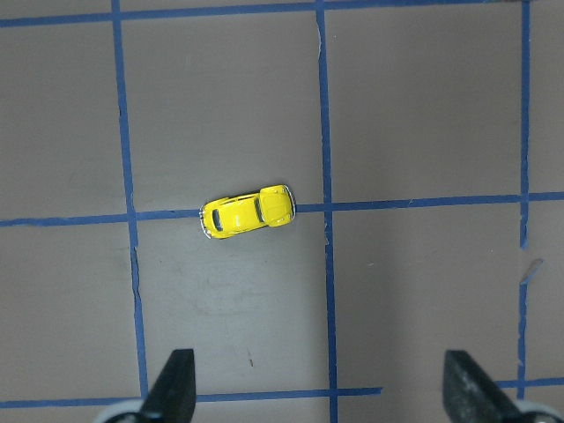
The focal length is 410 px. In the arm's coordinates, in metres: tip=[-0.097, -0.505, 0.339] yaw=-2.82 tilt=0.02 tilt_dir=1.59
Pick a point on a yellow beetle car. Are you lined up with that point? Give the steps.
Yellow beetle car: at (226, 218)
Spot straight below the gripper: (296, 224)
Offset right in the image ≈ -0.083 m
Offset up in the image ≈ 0.012 m
Image right, in the arm's axes = (cos(yaw), sin(yaw)) = (cos(-2.82), sin(-2.82)) = (-0.949, -0.316)
Image up, in the arm's axes = (-sin(yaw), cos(yaw)) = (0.316, -0.949)
Move = offset right × image right + offset up × image up = -0.083 × (-0.949, -0.316) + 0.012 × (0.316, -0.949) = (0.083, 0.015) m
New position = tip + move = (-0.097, -0.505) + (0.083, 0.015) = (-0.014, -0.490) m
Length of the move = √(0.083² + 0.015²) = 0.084 m
Lined up (within 0.02 m)? 0.084 ≥ 0.02, so no
